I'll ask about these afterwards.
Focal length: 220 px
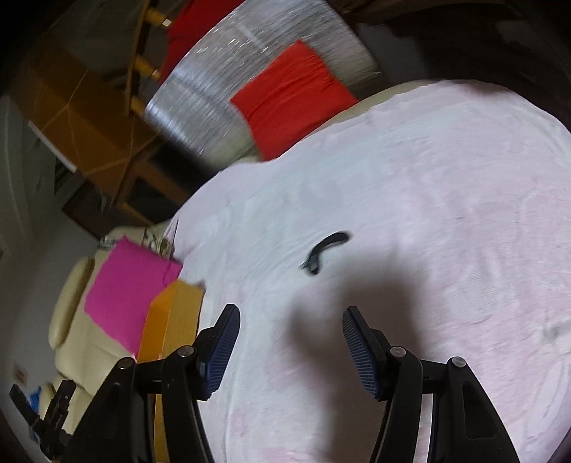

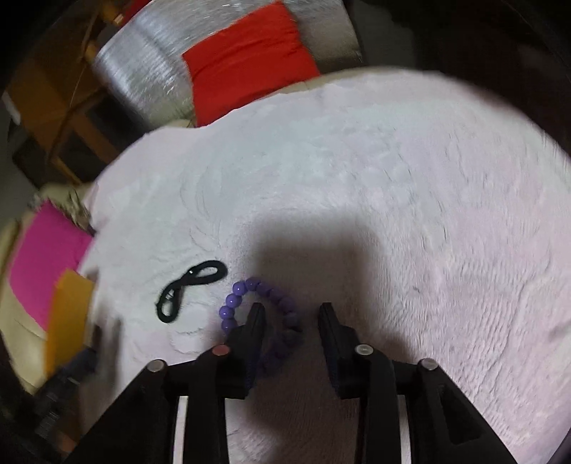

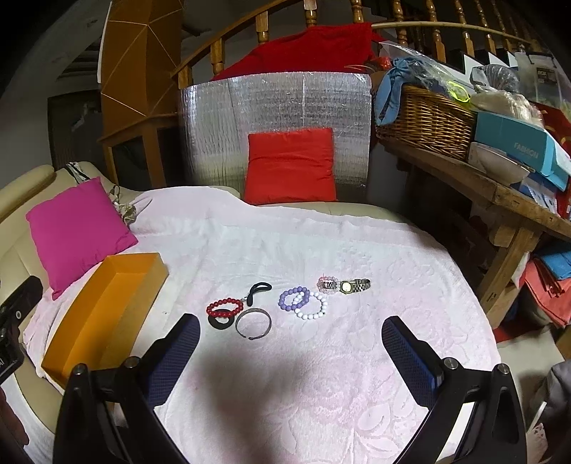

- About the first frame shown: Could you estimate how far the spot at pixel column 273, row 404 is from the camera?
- around 18.8 cm
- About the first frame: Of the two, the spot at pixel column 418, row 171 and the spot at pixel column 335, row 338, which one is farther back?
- the spot at pixel column 418, row 171
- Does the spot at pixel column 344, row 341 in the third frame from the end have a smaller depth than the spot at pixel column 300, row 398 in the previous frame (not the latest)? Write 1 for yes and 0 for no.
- 0
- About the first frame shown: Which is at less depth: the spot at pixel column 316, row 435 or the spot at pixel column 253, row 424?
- the spot at pixel column 316, row 435
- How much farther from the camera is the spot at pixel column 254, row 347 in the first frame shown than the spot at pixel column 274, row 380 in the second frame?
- 14.3 cm
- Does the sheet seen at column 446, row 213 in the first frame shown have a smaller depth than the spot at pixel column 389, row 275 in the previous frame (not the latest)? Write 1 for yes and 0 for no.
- 0
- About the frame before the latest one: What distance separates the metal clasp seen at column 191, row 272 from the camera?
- around 16.9 cm
